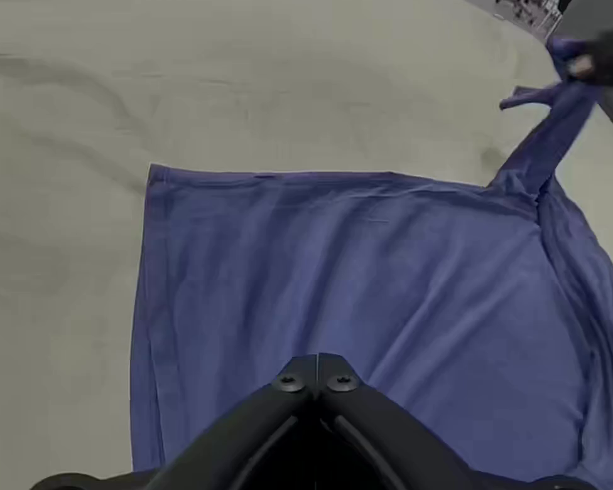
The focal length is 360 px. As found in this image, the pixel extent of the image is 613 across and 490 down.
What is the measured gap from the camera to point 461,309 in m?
0.303

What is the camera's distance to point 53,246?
0.233 meters

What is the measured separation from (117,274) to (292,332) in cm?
13.6

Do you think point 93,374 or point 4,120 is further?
point 4,120

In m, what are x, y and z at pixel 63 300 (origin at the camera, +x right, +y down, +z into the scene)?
(-0.173, 0.045, 0.218)

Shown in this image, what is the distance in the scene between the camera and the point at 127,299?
23.5 cm

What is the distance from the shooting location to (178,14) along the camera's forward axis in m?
0.439

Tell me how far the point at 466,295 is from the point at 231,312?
212 mm

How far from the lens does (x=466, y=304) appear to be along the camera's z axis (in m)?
0.308

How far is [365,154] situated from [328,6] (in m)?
0.417

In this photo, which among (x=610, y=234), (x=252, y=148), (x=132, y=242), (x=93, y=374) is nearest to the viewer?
(x=93, y=374)

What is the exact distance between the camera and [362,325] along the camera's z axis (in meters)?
0.274

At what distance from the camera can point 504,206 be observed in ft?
1.293

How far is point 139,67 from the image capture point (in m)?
0.354

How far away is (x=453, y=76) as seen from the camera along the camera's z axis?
1.843 ft

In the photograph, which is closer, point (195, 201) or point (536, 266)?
point (195, 201)

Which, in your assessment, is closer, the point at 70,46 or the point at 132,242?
the point at 132,242

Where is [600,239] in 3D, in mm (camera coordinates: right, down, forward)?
(466, 7, 444)

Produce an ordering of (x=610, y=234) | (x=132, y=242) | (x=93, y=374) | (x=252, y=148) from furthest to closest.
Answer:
(x=610, y=234), (x=252, y=148), (x=132, y=242), (x=93, y=374)

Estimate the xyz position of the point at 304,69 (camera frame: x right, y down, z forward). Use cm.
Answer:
(-0.4, -23.3, 43.6)

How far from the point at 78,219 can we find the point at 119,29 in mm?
312

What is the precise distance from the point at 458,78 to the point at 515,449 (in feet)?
1.932

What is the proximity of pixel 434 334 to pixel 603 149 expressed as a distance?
78.0 cm
